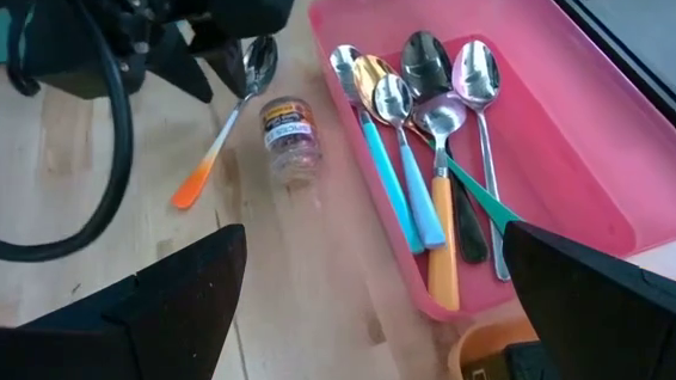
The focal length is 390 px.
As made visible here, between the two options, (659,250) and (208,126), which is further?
(208,126)

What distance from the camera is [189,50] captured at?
0.243 meters

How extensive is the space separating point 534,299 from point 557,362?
0.61 inches

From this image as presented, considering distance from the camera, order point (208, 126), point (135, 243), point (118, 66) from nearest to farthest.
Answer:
point (118, 66), point (135, 243), point (208, 126)

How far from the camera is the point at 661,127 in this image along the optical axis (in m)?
0.241

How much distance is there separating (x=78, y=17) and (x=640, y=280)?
0.230m

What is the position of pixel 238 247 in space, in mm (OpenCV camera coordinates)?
(-25, 15, 100)

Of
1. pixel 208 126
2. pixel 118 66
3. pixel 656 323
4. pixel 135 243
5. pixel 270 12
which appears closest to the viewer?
pixel 656 323

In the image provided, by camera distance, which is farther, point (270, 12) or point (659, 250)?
point (659, 250)

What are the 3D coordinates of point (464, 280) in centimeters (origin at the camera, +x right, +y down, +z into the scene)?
(8.3, 5.9, 25.5)

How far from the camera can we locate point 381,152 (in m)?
0.292

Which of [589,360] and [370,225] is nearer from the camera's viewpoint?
[589,360]

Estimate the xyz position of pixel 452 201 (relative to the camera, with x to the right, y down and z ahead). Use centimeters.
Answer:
(8.2, 0.8, 27.7)

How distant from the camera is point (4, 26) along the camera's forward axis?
0.334 m

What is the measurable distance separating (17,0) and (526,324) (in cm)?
25.3

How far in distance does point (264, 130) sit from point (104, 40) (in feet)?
0.398

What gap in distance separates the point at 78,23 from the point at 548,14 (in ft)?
1.053

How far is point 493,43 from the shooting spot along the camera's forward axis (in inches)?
14.19

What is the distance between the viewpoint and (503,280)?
25.2cm

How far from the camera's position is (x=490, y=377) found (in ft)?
0.556

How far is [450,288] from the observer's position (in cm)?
24.3

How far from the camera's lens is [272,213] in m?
0.286

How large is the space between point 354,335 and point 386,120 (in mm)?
165
